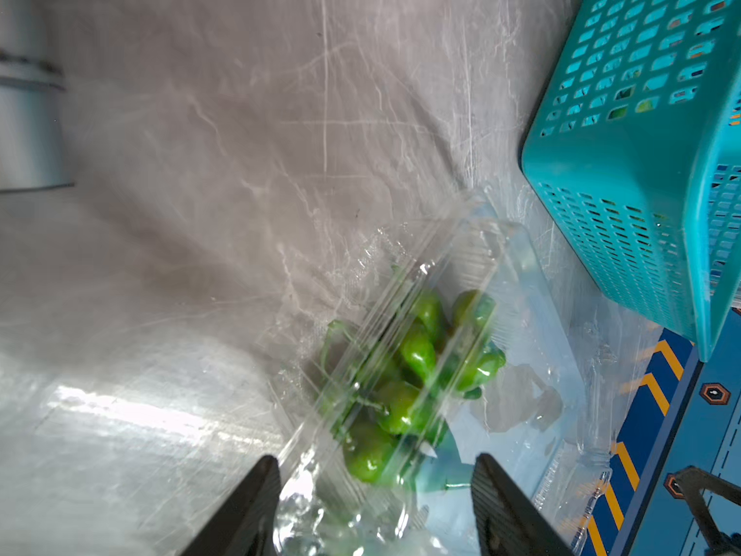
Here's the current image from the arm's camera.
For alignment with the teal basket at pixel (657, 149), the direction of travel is right.
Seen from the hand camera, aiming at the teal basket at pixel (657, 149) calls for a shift up.
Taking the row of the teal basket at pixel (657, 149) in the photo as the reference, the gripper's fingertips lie below it.
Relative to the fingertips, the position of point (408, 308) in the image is higher.
